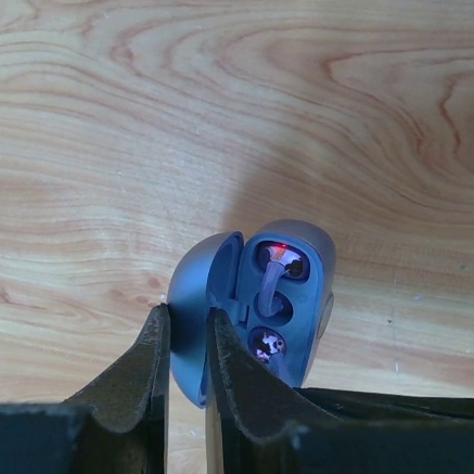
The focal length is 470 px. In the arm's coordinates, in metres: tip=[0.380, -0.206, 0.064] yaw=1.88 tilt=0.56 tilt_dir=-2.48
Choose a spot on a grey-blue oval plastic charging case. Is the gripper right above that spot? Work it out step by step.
Grey-blue oval plastic charging case: at (216, 281)
Where the gripper would land: (217, 262)
Gap right in the picture ≈ 0.008 m
Gap up in the picture ≈ 0.016 m (as if seen from straight overhead; perspective puts the point's pixel below the landing spot)
Picture right, in the arm's axes = (cos(yaw), sin(yaw)) = (cos(1.88), sin(1.88)) = (-0.304, 0.953)
Picture up, in the arm's axes = (-sin(yaw), cos(yaw)) = (-0.953, -0.304)
Move = gap right × picture right + gap up × picture up = 0.008 × (-0.304, 0.953) + 0.016 × (-0.953, -0.304) = (-0.018, 0.003) m
Target = tip + move = (0.380, -0.206) + (-0.018, 0.003) = (0.362, -0.203) m
Length of the move = √((-0.018)² + 0.003²) = 0.018 m
Lined up (within 0.02 m)? 0.018 < 0.02, so yes
